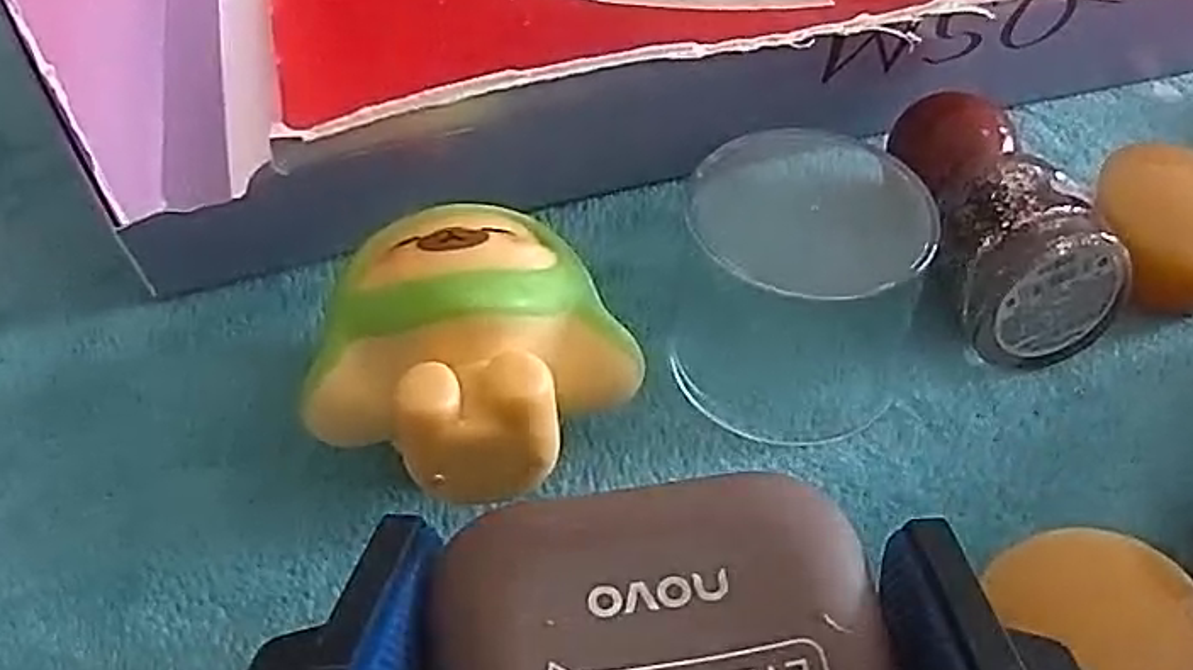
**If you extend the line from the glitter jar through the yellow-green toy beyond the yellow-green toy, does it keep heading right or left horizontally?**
Left.

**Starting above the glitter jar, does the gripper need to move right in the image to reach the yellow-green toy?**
No.

